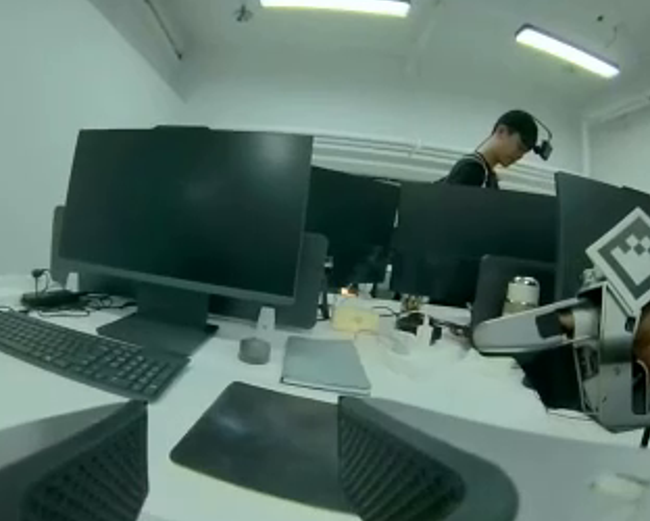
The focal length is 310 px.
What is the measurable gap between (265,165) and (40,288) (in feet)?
2.485

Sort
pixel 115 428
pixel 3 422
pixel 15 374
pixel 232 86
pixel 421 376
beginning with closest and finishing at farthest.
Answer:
pixel 115 428
pixel 3 422
pixel 15 374
pixel 421 376
pixel 232 86

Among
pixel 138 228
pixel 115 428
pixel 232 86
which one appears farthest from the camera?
pixel 232 86

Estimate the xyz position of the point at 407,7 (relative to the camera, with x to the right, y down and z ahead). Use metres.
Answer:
(0.773, -2.034, 2.181)

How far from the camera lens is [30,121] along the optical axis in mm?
1214

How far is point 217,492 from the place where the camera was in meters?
0.240

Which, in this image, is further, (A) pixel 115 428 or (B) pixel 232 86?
(B) pixel 232 86

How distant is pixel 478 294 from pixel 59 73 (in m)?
2.526

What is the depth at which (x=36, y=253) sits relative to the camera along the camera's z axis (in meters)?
1.402

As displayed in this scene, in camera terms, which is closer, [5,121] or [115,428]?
[115,428]

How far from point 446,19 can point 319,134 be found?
1.869 metres

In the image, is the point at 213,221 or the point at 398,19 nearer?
the point at 213,221

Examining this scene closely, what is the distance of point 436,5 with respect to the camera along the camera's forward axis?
8.519 feet

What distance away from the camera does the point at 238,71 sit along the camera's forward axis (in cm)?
346.1

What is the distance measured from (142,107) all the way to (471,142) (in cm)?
366.0

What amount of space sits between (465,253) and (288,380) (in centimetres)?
73.3

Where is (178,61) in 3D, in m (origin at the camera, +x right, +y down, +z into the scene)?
(-1.826, -2.666, 3.379)

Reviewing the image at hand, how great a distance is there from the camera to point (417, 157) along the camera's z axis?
3.493 meters

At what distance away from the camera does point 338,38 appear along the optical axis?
3.321 metres

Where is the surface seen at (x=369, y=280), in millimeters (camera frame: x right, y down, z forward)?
(159, 70, 1130)

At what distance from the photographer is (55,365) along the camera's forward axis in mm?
332

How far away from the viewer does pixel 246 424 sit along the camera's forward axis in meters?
0.357

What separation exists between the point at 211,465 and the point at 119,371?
0.210 metres
